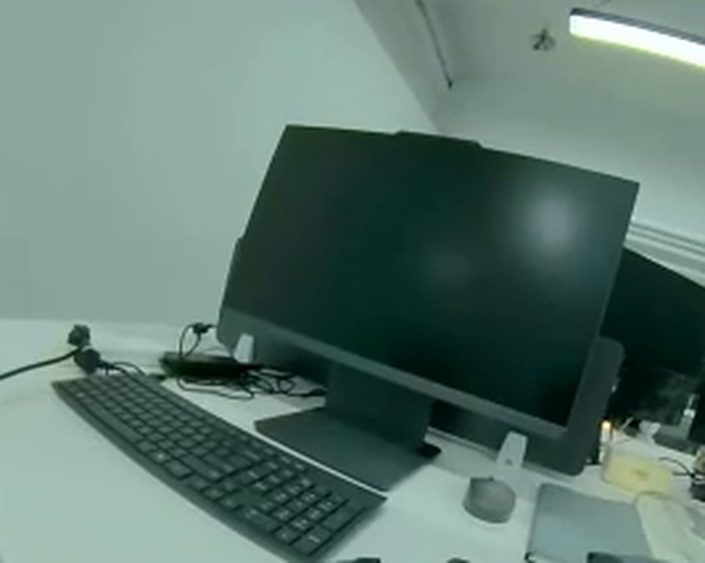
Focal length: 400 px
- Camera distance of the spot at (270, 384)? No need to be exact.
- Roughly 0.7 m from the viewpoint.
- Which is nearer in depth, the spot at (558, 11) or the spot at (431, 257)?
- The spot at (431, 257) sits closer.
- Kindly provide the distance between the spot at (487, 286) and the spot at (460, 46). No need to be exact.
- Around 3.8 m, point to point.
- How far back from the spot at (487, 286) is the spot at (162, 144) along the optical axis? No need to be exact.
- 1.1 m, approximately.
